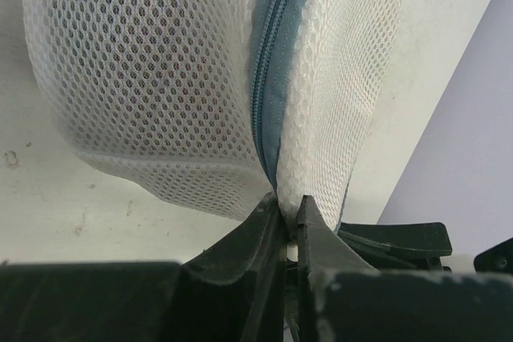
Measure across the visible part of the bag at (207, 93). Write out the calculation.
Real span ≈ 17.2 cm
Endpoints: (43, 93), (377, 93)
Span in the image = 377 - 43 = 334 px
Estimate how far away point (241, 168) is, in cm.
14.9
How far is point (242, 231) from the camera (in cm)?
10.0
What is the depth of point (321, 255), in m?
0.083
